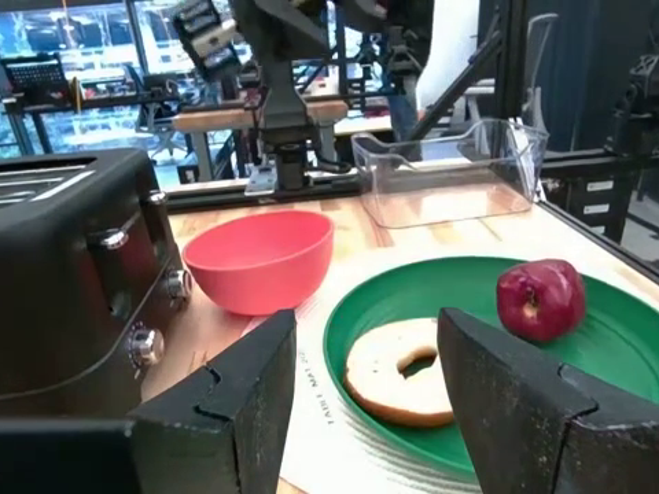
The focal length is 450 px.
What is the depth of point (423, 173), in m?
0.61
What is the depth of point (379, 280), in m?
0.42
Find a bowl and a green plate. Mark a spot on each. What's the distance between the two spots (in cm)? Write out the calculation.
Bowl: at (240, 268), depth: about 38.7 cm
Green plate: at (628, 347), depth: about 33.9 cm
Offset in the image plane: about 31.2 cm
Depth offset = 38.7 - 33.9 = 4.8 cm
Straight-line distance = sqrt(offset in the image plane^2 + depth offset^2) = sqrt(31.2^2 + 4.8^2) = 31.6 cm
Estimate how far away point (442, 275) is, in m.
0.43
